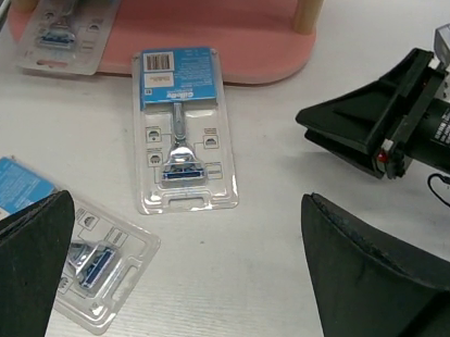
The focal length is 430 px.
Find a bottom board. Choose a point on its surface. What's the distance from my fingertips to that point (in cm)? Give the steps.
Where the fingertips would meet: at (188, 200), depth ≈ 14.9 cm
Bottom board: at (240, 17), depth ≈ 55.6 cm
Forward = object depth - fingertip depth = 55.6 - 14.9 = 40.7 cm
Right of the fingertips ≈ 5.4 cm
Down from the fingertips ≈ -19.0 cm
Total distance = √(forward² + right² + down²) = √(40.7² + 5.4² + (-19.0)²) = 45.2 cm
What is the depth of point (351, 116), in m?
0.382
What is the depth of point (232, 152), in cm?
48.0
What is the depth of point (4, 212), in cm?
40.6
